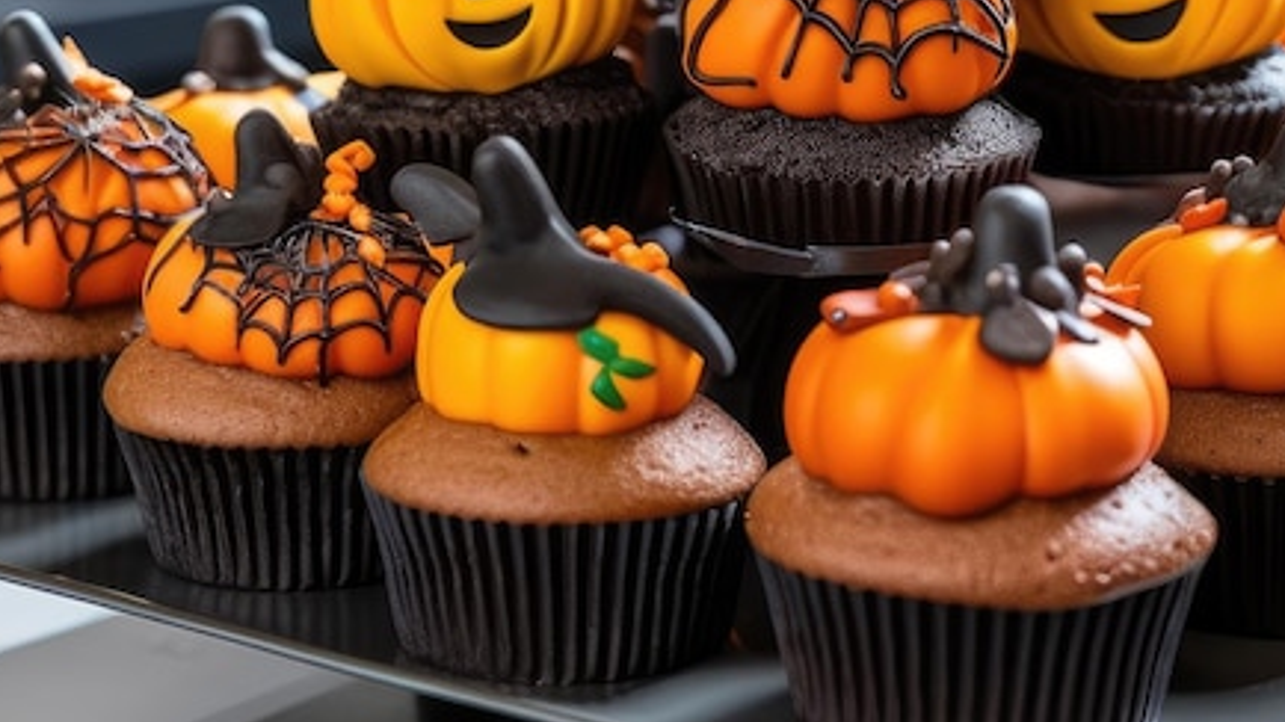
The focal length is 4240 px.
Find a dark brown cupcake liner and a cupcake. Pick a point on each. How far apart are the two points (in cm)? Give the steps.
Dark brown cupcake liner: at (975, 673), depth ≈ 68.4 cm
Cupcake: at (978, 510), depth ≈ 68.8 cm
Difference in the image plane ≈ 2.6 cm
Depth difference = 68.8 - 68.4 = 0.4 cm
Distance = √(difference in the image plane² + depth difference²) = √(2.6² + 0.4²) = 2.6 cm
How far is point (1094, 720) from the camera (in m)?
0.69
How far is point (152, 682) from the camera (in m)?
0.85
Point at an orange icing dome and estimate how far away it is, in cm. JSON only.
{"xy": [978, 374], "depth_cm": 68.1}
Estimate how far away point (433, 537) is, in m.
0.73
